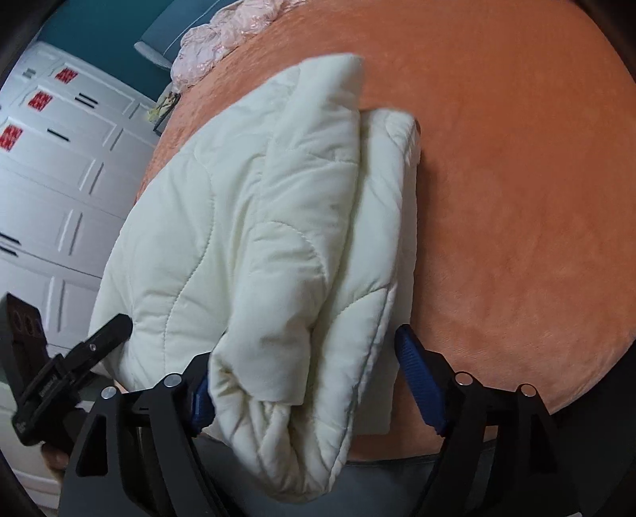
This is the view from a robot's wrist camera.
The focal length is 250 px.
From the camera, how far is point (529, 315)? 10.4 cm
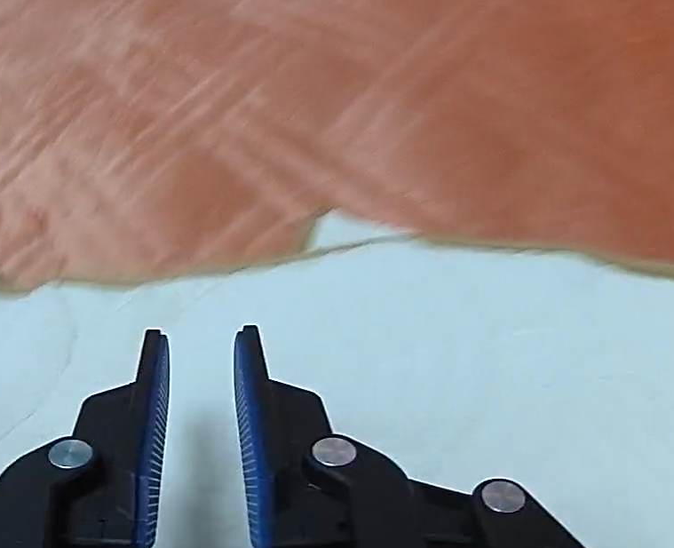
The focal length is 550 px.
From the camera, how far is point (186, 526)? 15.3 cm
